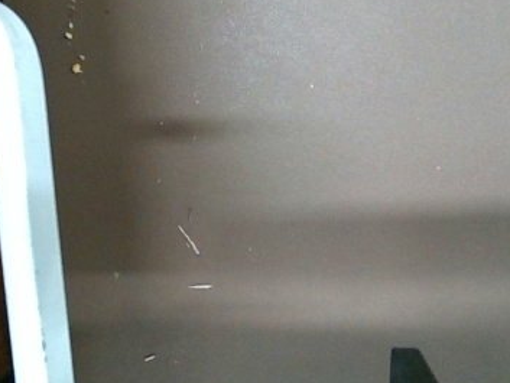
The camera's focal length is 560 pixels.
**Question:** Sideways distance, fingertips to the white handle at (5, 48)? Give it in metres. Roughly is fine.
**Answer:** 0.04 metres to the left or so.

